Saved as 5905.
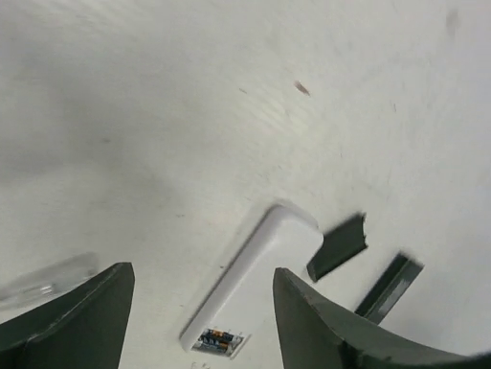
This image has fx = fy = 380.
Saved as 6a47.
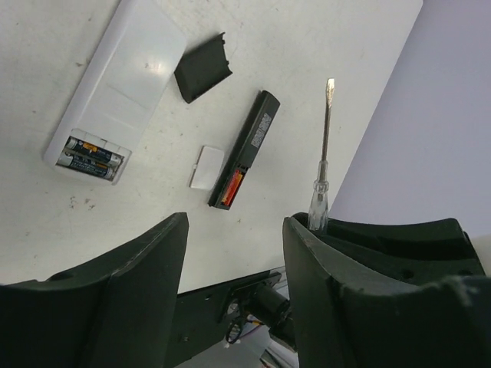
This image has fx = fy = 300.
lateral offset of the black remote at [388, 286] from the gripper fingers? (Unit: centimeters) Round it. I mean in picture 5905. right: 18 centimetres
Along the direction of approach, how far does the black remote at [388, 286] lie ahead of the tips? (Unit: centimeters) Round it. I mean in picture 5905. approximately 11 centimetres
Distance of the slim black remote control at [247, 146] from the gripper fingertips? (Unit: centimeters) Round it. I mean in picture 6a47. approximately 21 centimetres
